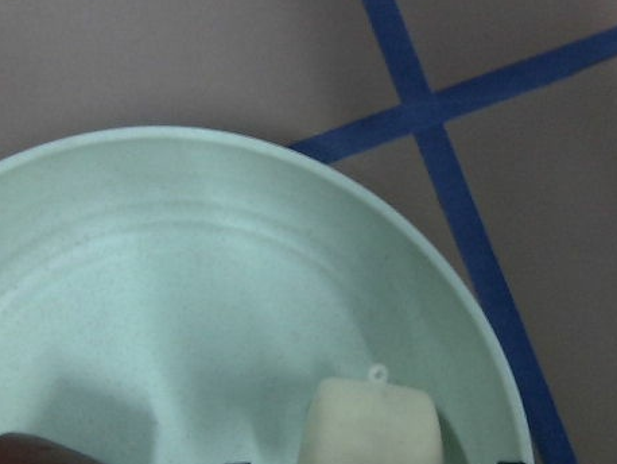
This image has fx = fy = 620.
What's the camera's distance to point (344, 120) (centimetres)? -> Roughly 19.7 centimetres from the viewpoint.
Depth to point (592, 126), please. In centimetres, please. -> 19.4 centimetres.
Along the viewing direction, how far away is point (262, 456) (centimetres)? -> Roughly 18.3 centimetres.
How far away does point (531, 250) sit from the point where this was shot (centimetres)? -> Around 19.0 centimetres.
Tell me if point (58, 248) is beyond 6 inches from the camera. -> Yep.
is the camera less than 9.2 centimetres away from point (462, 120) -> Nope.
